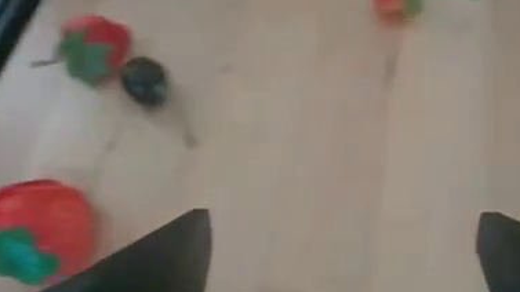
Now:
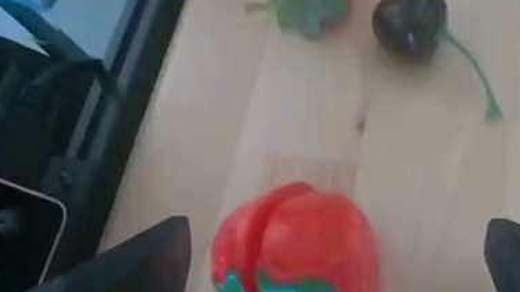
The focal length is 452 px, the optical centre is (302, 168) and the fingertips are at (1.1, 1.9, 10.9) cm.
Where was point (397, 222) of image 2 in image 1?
[123, 208]
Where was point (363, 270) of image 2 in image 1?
[67, 230]
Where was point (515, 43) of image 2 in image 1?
[211, 97]
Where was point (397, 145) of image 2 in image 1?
[131, 159]
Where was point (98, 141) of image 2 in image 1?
out of view
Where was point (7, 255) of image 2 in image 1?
out of view
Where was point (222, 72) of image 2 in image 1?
[27, 104]
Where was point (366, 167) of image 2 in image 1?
[109, 174]
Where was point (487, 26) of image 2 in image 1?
[197, 85]
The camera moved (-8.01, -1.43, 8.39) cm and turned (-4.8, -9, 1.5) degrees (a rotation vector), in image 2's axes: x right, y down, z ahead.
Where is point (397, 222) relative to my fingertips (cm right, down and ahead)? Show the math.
In image 1: (123, 208)
Lens distortion: small
Corrected for the turn = (123, 208) rotated by (4.8, 9, -1.5) degrees = (202, 173)
Disparity in x = 202 − 397 = -195 px
Pixels from centre = 202 − 302 = -100 px
Depth = (focal length × move right − pixels from centre × move ahead) ÷ disparity = (452 × (-8.01) − (-100) × 8.39) ÷ (-195) = (-3620.52 − (-839)) ÷ (-195) = -2781.52 ÷ (-195) = 14.3 cm
Right of the camera = (x − centre x) × depth ÷ focal length = (397 − 302) × 14.3 ÷ 452 = 3.0 cm
Down from the camera = (y − centre y) × depth ÷ focal length = (222 − 168) × 14.3 ÷ 452 = 1.7 cm
Offset = (right, down, depth) − fingertips = (3.0, 1.7, 14.3) − (1.1, 1.9, 10.9) = (1.9, -0.2, 3.4) cm
Between the fingers? no
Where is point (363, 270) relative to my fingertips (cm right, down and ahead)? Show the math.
In image 1: (67, 230)
Lens distortion: small
Corrected for the turn = (67, 230) rotated by (4.8, 9, -1.5) degrees = (154, 194)
Disparity in x = 154 − 363 = -209 px
Pixels from centre = 154 − 302 = -148 px
Depth = (focal length × move right − pixels from centre × move ahead) ÷ disparity = (452 × (-8.01) − (-148) × 8.39) ÷ (-209) = (-3620.52 − (-1241.72)) ÷ (-209) = -2378.8 ÷ (-209) = 11.4 cm
Right of the camera = (x − centre x) × depth ÷ focal length = (363 − 302) × 11.4 ÷ 452 = 1.5 cm
Down from the camera = (y − centre y) × depth ÷ focal length = (270 − 168) × 11.4 ÷ 452 = 2.6 cm
Offset = (right, down, depth) − fingertips = (1.5, 2.6, 11.4) − (1.1, 1.9, 10.9) = (0.4, 0.7, 0.5) cm
Between the fingers? yes
